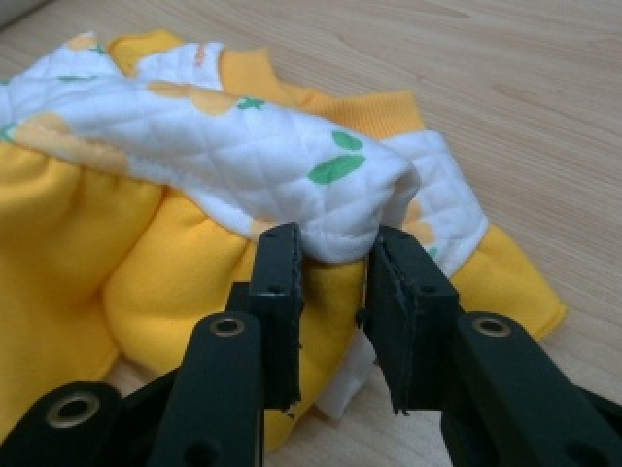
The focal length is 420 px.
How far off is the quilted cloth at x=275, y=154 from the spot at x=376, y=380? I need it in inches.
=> 3.1 inches
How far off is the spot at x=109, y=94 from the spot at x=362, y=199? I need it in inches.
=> 3.1 inches
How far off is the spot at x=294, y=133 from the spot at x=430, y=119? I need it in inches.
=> 4.5 inches
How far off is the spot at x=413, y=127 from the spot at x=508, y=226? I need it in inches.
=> 2.0 inches
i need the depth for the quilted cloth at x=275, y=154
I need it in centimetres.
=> 10.0 centimetres
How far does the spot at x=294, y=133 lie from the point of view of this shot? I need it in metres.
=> 0.103 metres
